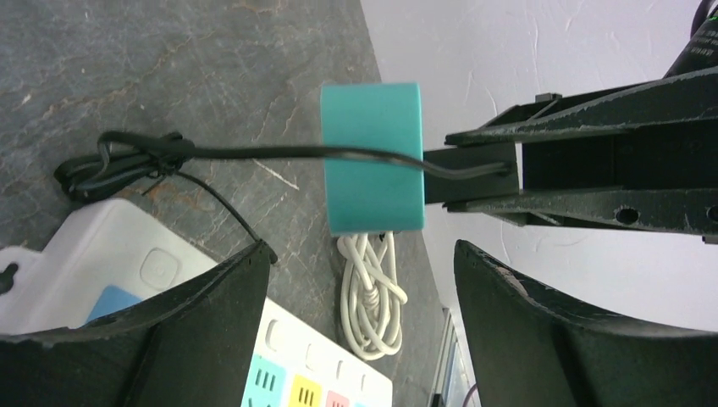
the long white power strip at (113, 259) left/right of gripper: Left
depth of the long white power strip at (113, 259): 13.5cm
